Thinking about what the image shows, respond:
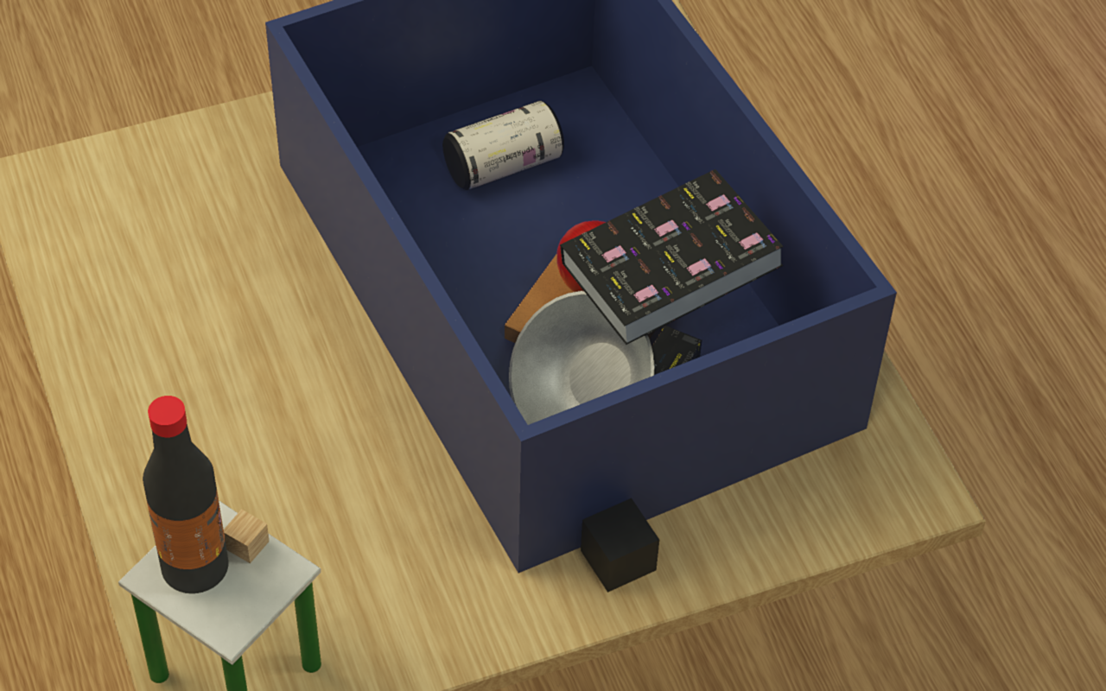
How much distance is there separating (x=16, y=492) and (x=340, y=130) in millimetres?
974

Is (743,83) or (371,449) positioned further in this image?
(743,83)

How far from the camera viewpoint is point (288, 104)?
2427 mm

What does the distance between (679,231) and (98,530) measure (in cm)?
64.5

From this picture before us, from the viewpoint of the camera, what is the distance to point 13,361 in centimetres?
316.5

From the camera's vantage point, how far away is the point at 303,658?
7.045ft

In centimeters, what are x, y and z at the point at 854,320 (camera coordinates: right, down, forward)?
(28.8, -2.4, 218.5)

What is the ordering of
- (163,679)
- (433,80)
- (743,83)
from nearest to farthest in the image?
(163,679)
(433,80)
(743,83)

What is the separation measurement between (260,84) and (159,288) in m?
1.109

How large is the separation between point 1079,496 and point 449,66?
109.3cm

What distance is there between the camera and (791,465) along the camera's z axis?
7.629 ft

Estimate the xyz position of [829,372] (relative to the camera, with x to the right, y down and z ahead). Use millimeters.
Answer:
(269, 27, 2236)

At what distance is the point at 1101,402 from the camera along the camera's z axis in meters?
3.164

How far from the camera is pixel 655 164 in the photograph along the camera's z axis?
101.37 inches

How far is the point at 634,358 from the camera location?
2.295 meters

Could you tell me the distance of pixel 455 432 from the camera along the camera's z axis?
7.438 feet

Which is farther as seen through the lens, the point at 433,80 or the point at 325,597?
the point at 433,80
